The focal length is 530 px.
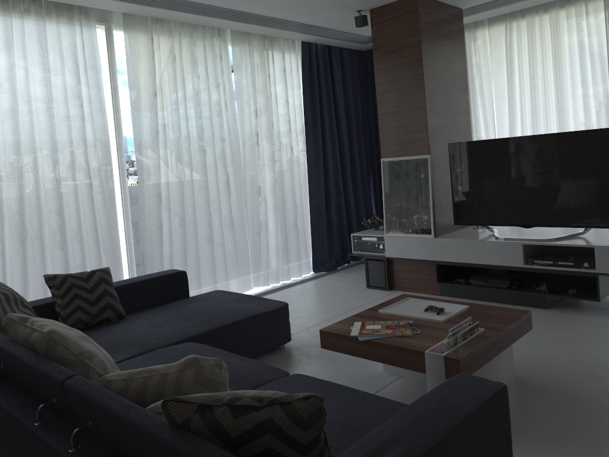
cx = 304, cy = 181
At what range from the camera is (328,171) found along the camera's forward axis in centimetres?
600

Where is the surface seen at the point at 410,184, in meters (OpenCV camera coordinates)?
(0.92, 0.03, 4.57)

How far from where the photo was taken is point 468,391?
61.3 inches

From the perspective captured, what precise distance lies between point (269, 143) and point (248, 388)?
3.43 m

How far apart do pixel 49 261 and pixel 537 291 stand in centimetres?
363

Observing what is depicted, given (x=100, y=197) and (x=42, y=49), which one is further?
(x=100, y=197)

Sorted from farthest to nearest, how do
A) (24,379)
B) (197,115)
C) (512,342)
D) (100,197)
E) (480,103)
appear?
1. (480,103)
2. (197,115)
3. (100,197)
4. (512,342)
5. (24,379)

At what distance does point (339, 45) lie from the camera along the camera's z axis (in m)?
6.10

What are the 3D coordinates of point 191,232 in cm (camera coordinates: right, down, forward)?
(-101, 45, 469)

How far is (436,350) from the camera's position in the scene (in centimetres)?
238

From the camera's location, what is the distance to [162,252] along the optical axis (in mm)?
4419

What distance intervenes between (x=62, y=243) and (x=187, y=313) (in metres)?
1.25

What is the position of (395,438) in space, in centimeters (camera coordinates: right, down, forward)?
(23, 65, 132)

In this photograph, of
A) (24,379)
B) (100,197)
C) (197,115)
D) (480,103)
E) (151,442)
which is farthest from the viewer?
(480,103)

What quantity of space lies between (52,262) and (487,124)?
14.4 ft

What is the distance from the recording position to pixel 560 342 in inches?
126

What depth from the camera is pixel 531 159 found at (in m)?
4.00

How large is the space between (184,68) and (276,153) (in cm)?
131

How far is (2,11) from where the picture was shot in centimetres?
366

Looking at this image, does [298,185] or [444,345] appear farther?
[298,185]

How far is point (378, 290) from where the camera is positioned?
4.83 metres

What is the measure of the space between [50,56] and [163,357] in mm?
2555

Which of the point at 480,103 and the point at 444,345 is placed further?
the point at 480,103
